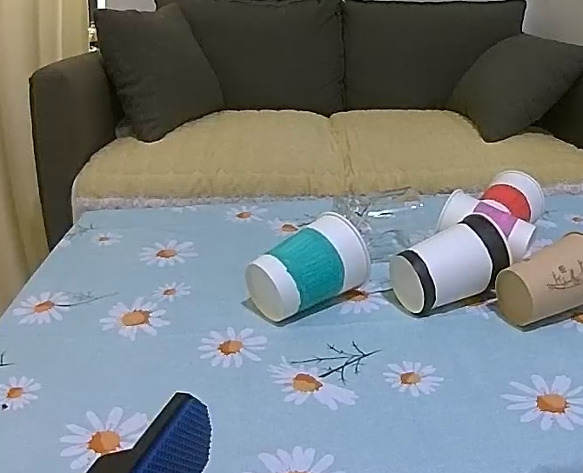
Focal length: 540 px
Is the dark sofa seen at (339, 76) less than 300 centimeters out from the lens? Answer yes or no.
Answer: Yes
depth from camera for the brown kraft cup seen at (552, 278)
Answer: Roughly 40.6 centimeters from the viewpoint.
Estimate the camera's range to the black-banded white cup seen at (450, 265).
Answer: Roughly 44.0 centimeters from the viewpoint.
Check which of the point at (197, 186) and the teal-sleeved cup seen at (309, 278) is farther from the camera.
Answer: The point at (197, 186) is further away.
I'd like the distance from the camera to the point at (564, 103).
Answer: I'd say 117.6 centimeters.
Which of these two is further from the camera: the point at (297, 289), the point at (86, 176)?
Answer: That would be the point at (86, 176).
The point at (570, 349) — depth?
Answer: Approximately 38.9 centimeters.
